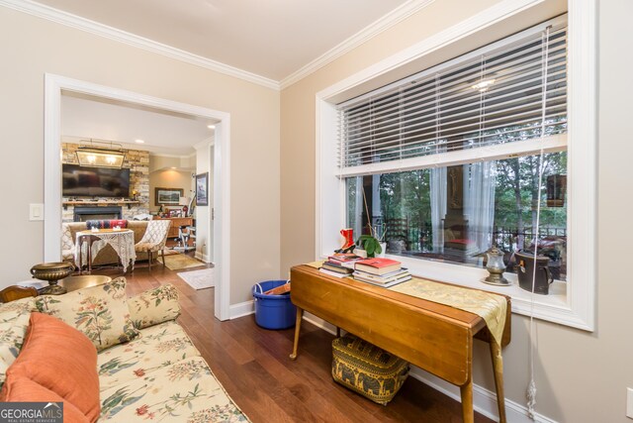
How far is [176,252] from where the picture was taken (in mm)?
6809

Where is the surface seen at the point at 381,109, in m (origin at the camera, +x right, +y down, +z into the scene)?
(0.56, -0.88, 2.40)

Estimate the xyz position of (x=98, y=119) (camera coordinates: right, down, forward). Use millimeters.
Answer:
(-3676, -1550, 4688)

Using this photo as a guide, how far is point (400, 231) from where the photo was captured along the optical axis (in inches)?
92.8

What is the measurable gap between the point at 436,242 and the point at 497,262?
1.62ft

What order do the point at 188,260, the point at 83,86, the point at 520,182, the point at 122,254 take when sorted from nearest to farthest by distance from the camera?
the point at 520,182 < the point at 83,86 < the point at 122,254 < the point at 188,260

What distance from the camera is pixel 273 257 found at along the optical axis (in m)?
3.21

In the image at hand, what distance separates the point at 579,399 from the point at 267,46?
308cm

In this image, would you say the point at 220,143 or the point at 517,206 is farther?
the point at 220,143

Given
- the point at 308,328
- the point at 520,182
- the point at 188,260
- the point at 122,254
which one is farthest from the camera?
the point at 188,260

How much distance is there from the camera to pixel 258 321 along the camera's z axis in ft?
8.95

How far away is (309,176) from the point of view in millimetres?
2803

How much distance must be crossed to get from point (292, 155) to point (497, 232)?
2.04 m

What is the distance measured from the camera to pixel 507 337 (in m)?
1.48

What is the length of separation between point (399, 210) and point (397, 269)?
729 millimetres

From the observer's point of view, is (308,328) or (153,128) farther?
(153,128)

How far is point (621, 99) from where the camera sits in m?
1.19

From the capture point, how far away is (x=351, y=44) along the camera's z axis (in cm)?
235

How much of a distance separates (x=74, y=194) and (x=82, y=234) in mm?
2919

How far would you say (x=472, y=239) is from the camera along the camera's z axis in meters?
1.91

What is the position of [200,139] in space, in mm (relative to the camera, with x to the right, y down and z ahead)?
(-2506, -1557, 5996)

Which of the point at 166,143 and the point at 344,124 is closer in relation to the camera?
the point at 344,124

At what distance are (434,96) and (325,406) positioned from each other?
2.17 metres
